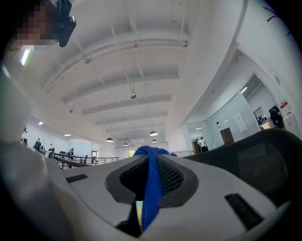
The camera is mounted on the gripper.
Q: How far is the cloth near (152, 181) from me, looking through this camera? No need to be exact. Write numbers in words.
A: nine centimetres
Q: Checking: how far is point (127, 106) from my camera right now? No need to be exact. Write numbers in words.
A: three hundred sixty-two centimetres
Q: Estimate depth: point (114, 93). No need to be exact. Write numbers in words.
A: two hundred ninety-one centimetres
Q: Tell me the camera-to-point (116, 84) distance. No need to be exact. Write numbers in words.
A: two hundred thirty-four centimetres
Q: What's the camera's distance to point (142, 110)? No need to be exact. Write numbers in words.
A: four hundred twenty-one centimetres
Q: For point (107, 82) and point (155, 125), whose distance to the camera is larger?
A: point (155, 125)
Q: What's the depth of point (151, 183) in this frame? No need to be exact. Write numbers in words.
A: nine centimetres
